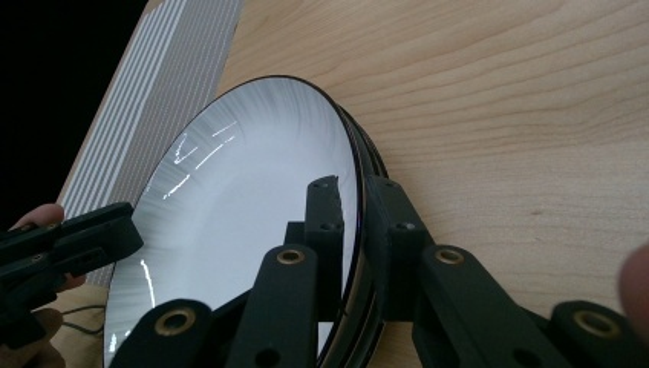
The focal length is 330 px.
Question: how far away is the plate at 245,190 from the point at 130,351
Use cm.
Answer: The vector from the point at 130,351 to the plate at 245,190 has a length of 15.6 cm.

Question: Is it the case that the plate at 245,190 is closer to the camera than the point at 355,312?
Answer: No

Question: How far is the point at 121,220 to the point at 487,132, in cm?
Answer: Going straight from the point at 121,220 to the point at 487,132 covers 20.5 cm.

Question: Tell me the distance from the viewpoint to the point at 487,132. Use cm.
Answer: The camera's distance to the point at 487,132 comes out to 15.0 cm.

Question: hey which is further back, the point at 130,351 or the point at 121,220
Answer: When the point at 130,351 and the point at 121,220 are compared by camera distance, the farther is the point at 121,220.

